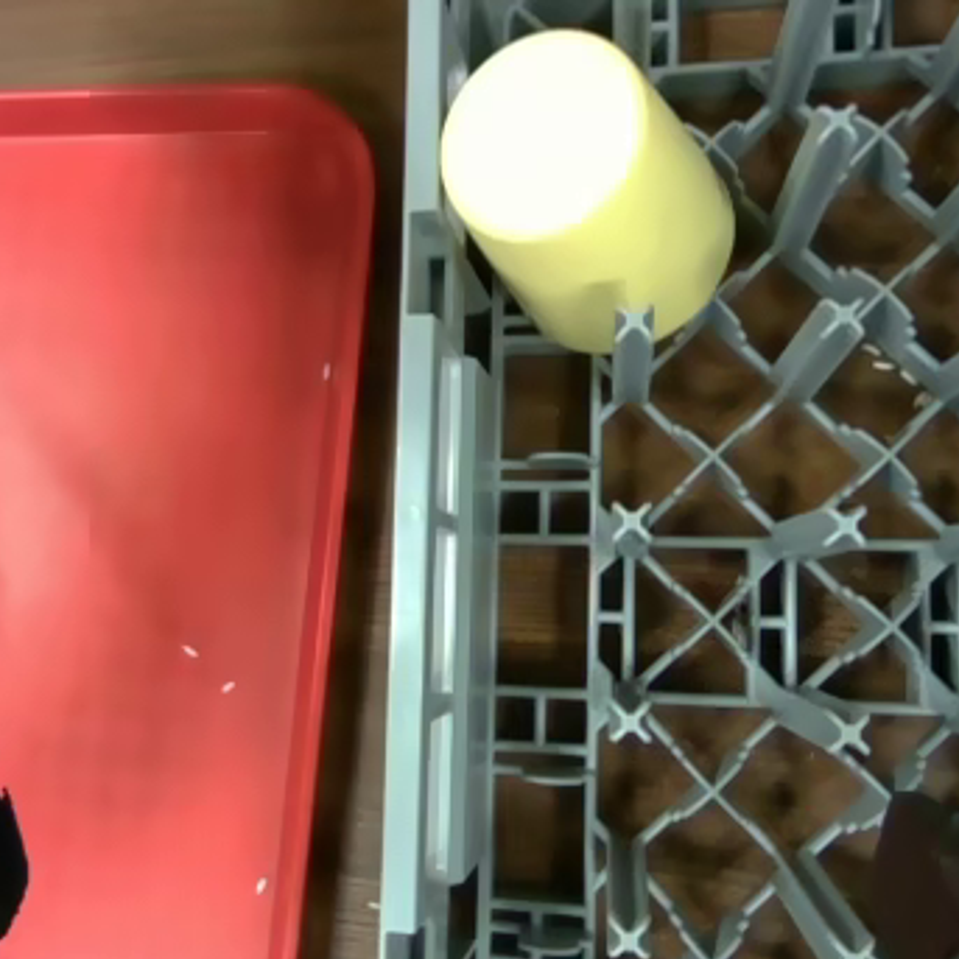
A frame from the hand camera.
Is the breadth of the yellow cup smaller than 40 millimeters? No.
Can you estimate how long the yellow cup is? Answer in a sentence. The estimate for the length of the yellow cup is 98 millimeters.
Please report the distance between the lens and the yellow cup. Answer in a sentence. Looking through the camera, the yellow cup is about 233 millimeters away.
